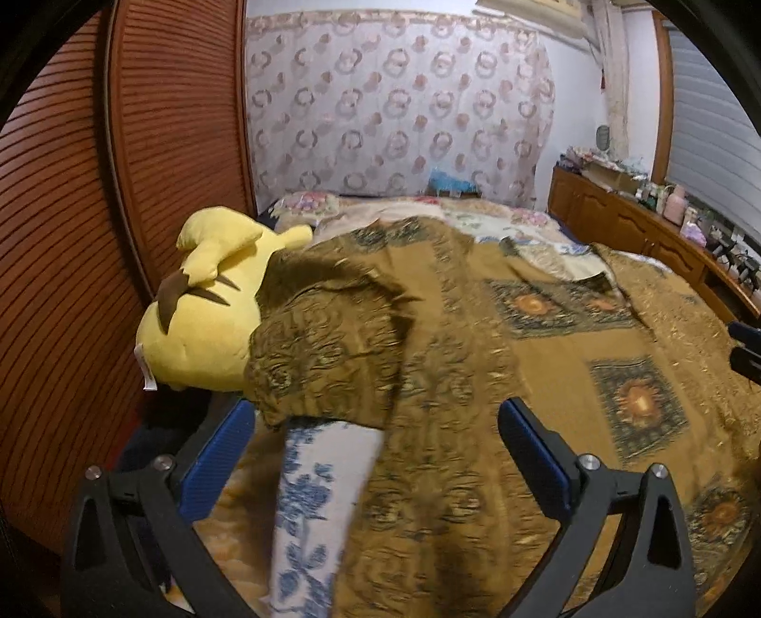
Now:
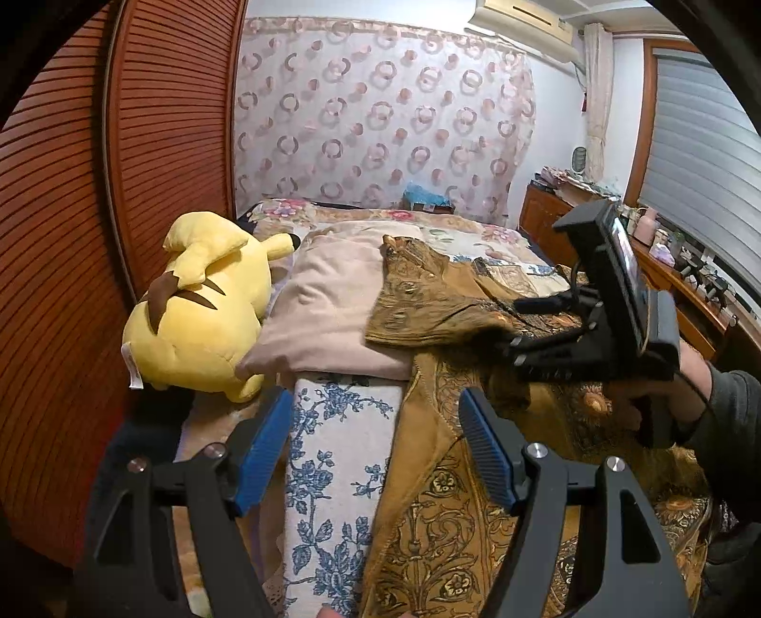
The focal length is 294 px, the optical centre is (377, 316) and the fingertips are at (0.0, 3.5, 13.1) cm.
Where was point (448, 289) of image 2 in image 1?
[469, 270]
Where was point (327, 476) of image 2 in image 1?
[324, 493]
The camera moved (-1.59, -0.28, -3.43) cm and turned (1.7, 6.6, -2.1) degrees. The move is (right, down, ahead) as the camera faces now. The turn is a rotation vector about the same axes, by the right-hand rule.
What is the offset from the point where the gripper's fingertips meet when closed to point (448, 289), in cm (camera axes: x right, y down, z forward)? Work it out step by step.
Same point in image 1: (469, 270)
Lens distortion: too large to triangulate
Depth by eye: about 30.8 cm
Right of the camera = (x - centre x) * depth / focal length = (448 - 377) * 30.8 / 294 = 7.4 cm
Down from the camera = (y - centre y) * depth / focal length = (289 - 316) * 30.8 / 294 = -2.8 cm
From the fingertips = (right, down, depth) - fingertips = (7.4, -2.8, 30.8) - (0.0, 3.5, 13.1) = (7.4, -6.3, 17.7) cm
Would the fingertips close on that exact spot? no
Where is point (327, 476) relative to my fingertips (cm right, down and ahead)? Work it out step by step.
Same point in image 1: (324, 493)
Lens distortion: large, but it mostly cancels out here
Without the rotation = (324, 493) rotated by (-1.7, -6.6, 2.1) degrees = (280, 508)
Disparity in x = 280 - 327 = -47 px
Pixels from centre = 280 - 377 = -97 px
Depth = (focal length * move right - pixels from centre * move ahead) / disparity = (294 * (-1.59) - (-97) * (-3.43)) / (-47) = (-467.46 - 332.71) / (-47) = -800.17 / (-47) = 17.0 cm
Right of the camera: about -3.3 cm
Down from the camera: about 10.5 cm
From the fingertips = (right, down, depth) - fingertips = (-3.3, 10.5, 17.0) - (0.0, 3.5, 13.1) = (-3.3, 7.0, 3.9) cm
Would the fingertips close on that exact spot? no
